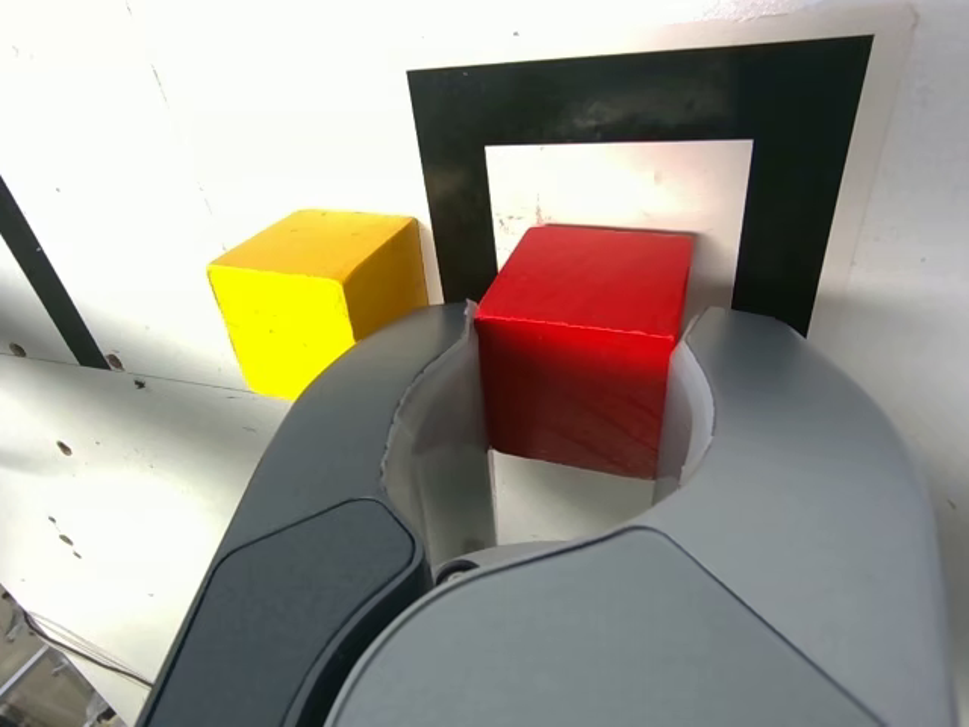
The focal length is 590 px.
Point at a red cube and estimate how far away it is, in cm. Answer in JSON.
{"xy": [577, 321], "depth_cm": 10.8}
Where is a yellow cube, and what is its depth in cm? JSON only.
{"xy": [321, 279], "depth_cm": 13.6}
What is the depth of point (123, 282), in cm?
22.4
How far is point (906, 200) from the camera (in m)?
0.122
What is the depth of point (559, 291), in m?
0.118
